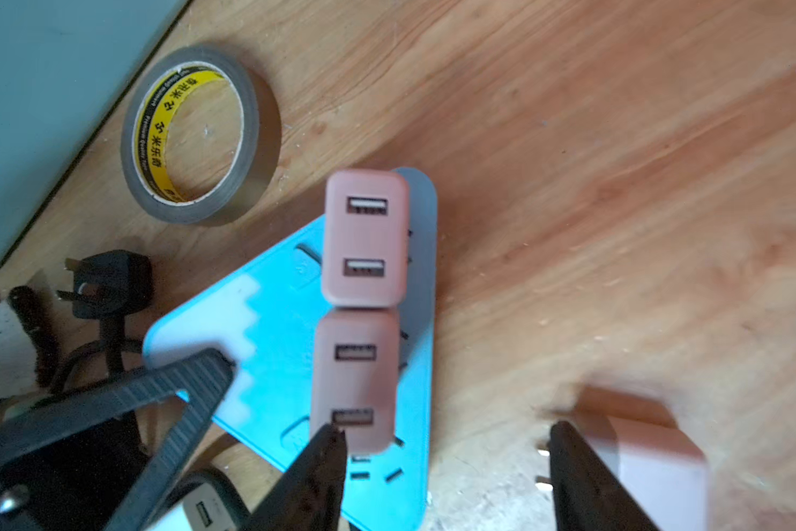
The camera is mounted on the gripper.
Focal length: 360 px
Which way must you shift to be aligned with the plug at (x=368, y=197): left or right? Use a full sentence.
The plug at (x=368, y=197) is positioned to the gripper's left.
Robot, how far are your fingertips from the blue plastic power strip? Use a full sentence.
The blue plastic power strip lies roughly 9.5 cm from the fingertips.
Sideways, where's the tape roll at (x=193, y=67) compared to the fingertips? Use a full sentence.
The left/right gap between the gripper fingers and the tape roll at (x=193, y=67) measures 15.0 cm to the left.
